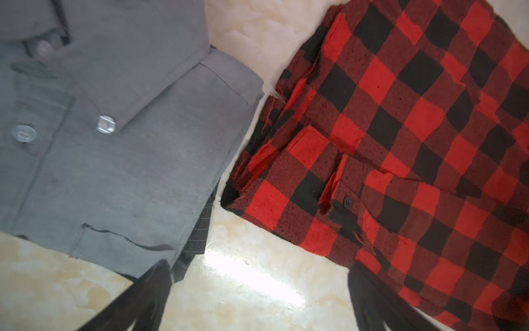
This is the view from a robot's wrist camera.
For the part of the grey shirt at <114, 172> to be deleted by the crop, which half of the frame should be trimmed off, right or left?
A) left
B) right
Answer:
A
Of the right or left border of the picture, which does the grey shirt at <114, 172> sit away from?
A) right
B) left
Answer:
A
